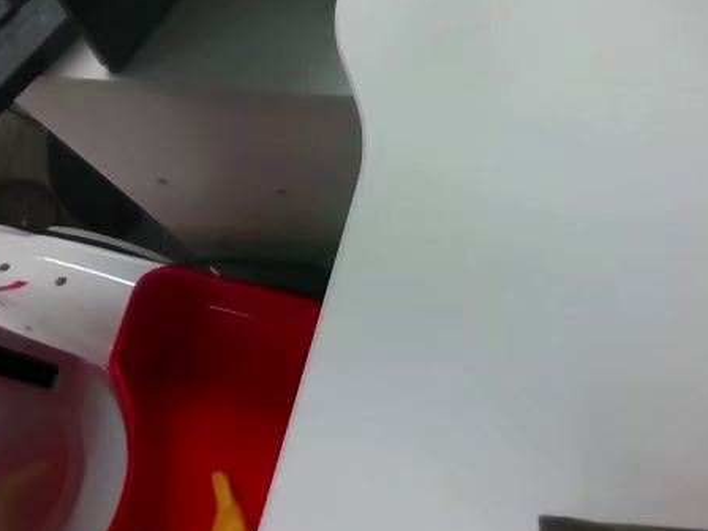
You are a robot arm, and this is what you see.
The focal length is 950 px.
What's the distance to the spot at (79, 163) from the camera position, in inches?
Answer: 46.1 inches
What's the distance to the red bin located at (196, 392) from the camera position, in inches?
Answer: 33.2 inches
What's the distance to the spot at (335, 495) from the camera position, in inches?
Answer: 10.9 inches
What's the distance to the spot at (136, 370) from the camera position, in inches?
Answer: 31.0 inches
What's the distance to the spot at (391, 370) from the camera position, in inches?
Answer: 11.2 inches
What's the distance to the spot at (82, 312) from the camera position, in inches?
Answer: 33.7 inches
